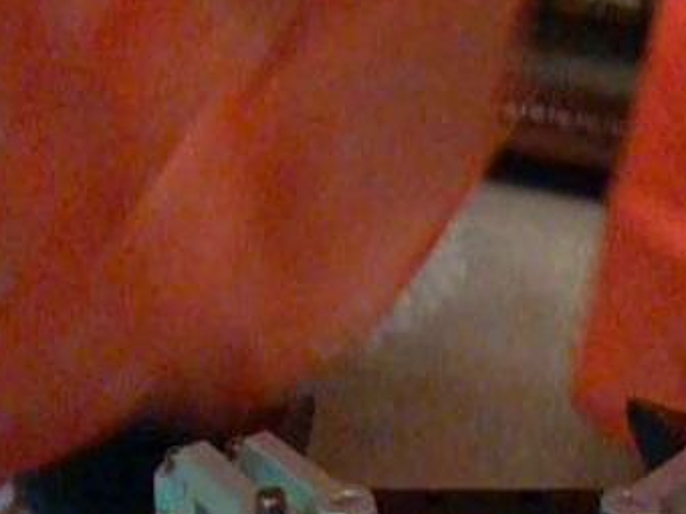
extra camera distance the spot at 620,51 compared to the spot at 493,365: 140 mm
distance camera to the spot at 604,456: 646 mm
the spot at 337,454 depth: 654 mm
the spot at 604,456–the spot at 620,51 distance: 469 mm
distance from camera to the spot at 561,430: 673 mm
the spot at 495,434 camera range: 675 mm
